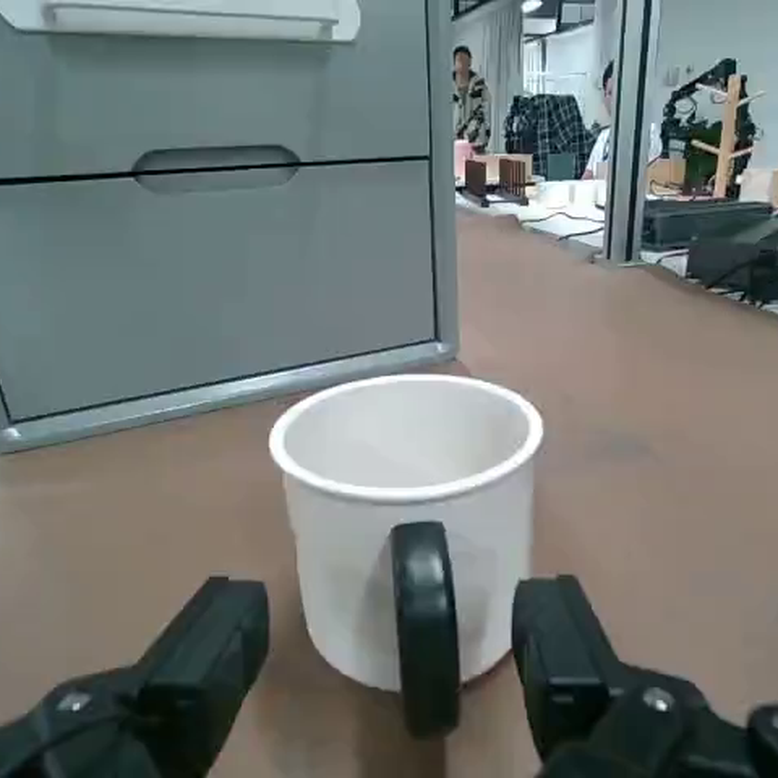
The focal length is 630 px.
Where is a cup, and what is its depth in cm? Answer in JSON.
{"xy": [409, 469], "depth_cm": 26.7}
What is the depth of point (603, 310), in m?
0.67
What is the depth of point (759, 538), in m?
0.29
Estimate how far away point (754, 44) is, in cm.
423.7
